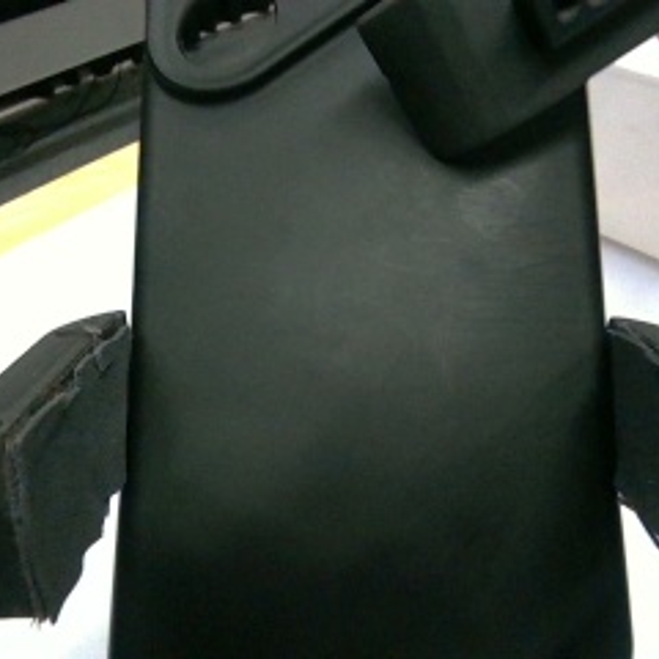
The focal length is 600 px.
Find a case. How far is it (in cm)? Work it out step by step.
Pixel: (358, 383)
Opposite edges: (134, 314), (603, 340)
Apparent size = sqrt((603 - 134)^2 + (340 - 314)^2) = 470 px
True size ≈ 6.9 cm
Depth = focal length * true size / apparent size = 600 * 6.9 / 470 = 8.8 cm
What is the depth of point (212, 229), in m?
0.09
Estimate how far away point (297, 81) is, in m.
0.10
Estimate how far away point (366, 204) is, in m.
0.09
